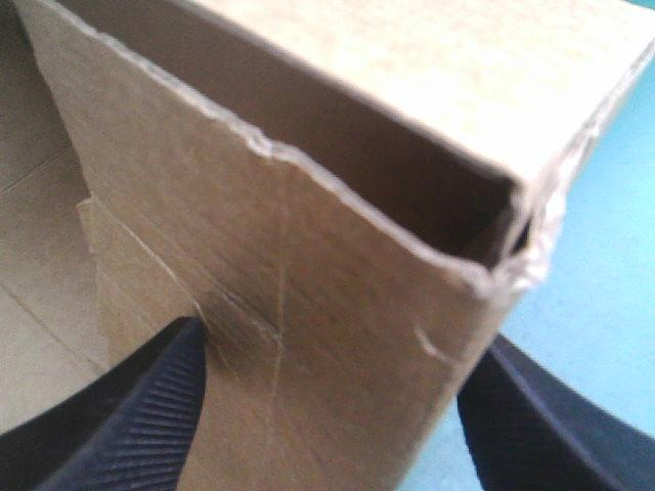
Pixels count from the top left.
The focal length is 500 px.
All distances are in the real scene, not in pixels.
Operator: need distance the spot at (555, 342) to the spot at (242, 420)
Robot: Straight line: 18.3 centimeters.
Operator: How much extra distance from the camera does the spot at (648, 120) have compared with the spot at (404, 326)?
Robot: Roughly 27.1 centimeters farther from the camera.
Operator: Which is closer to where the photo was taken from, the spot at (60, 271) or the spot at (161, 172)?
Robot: It's the spot at (161, 172).
